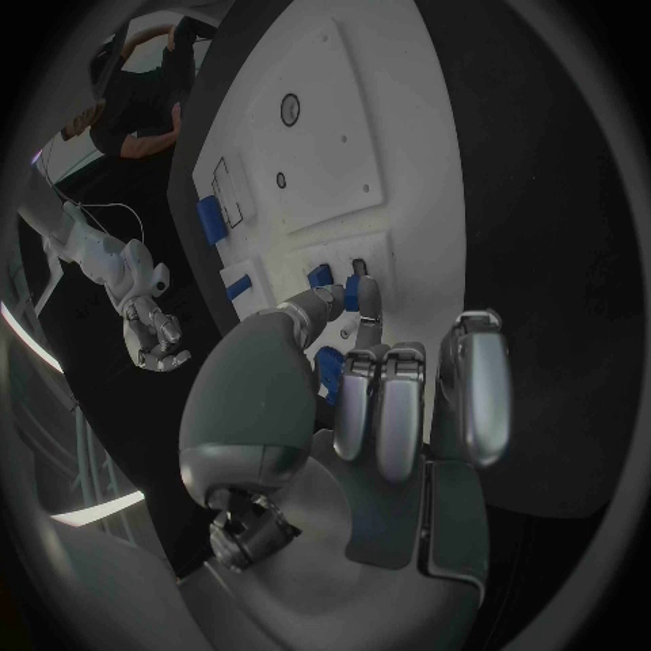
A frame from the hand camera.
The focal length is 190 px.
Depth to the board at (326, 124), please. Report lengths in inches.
3.7 in

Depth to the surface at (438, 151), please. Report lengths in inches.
2.9 in

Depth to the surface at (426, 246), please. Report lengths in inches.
4.1 in

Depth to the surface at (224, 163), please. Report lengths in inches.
6.1 in

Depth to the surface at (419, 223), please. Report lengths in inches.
3.9 in

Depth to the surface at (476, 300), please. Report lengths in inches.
3.8 in

